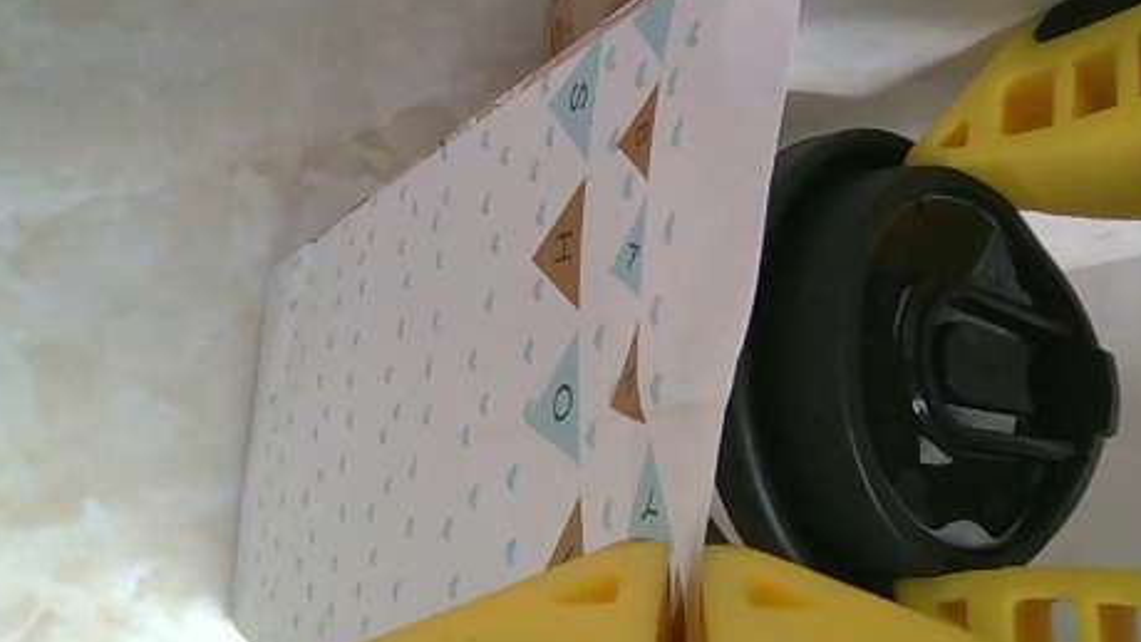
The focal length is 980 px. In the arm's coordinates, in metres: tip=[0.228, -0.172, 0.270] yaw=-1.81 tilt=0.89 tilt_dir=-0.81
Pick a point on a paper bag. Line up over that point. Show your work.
Paper bag: pixel (467, 358)
Spot straight below the gripper: (423, 549)
Offset right in the picture ≈ 0.003 m
Offset up in the picture ≈ 0.030 m
Picture right, in the arm's axes = (cos(yaw), sin(yaw)) = (cos(-1.81), sin(-1.81)) = (-0.237, -0.972)
Picture up, in the arm's axes = (-sin(yaw), cos(yaw)) = (0.972, -0.237)
Move = offset right × picture right + offset up × picture up = 0.003 × (-0.237, -0.972) + 0.030 × (0.972, -0.237) = (0.028, -0.010) m
Target = tip + move = (0.228, -0.172) + (0.028, -0.010) = (0.256, -0.182) m
Length of the move = √(0.028² + (-0.010)²) = 0.030 m
Lined up before the move (within 0.02 m)? 0.030 ≥ 0.02, so no
